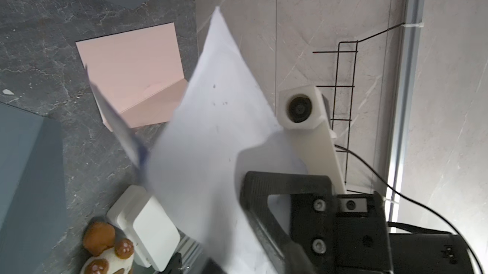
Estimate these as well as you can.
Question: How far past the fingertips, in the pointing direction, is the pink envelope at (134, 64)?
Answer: Around 354 mm forward.

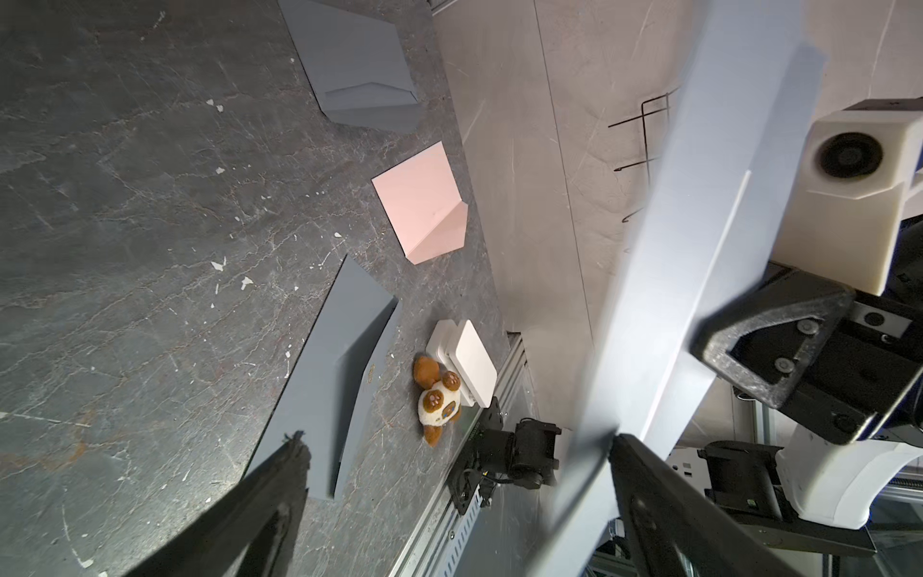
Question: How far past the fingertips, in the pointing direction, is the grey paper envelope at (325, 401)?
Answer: Around 179 mm forward.

